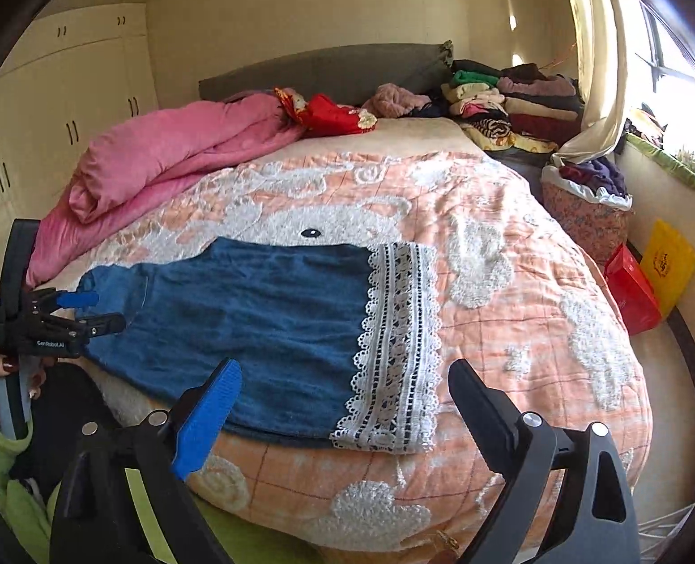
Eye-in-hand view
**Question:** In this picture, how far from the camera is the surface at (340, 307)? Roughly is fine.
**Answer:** 0.26m

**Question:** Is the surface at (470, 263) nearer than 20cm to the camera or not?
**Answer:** no

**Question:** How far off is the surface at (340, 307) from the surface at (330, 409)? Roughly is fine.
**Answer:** 0.10m

